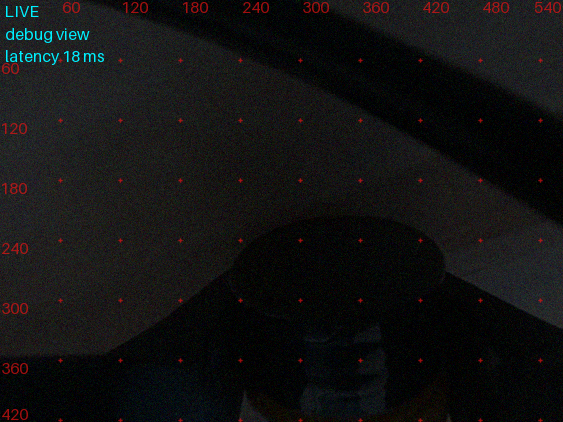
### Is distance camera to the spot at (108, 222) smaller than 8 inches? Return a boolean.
true

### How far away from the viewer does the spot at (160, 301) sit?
4.5 inches

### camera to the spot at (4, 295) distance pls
4.5 inches

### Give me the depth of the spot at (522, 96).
3.8 inches

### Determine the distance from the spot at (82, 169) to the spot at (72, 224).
0.6 inches

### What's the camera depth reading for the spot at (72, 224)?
4.2 inches

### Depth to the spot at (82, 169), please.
4.0 inches

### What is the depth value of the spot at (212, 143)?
3.9 inches

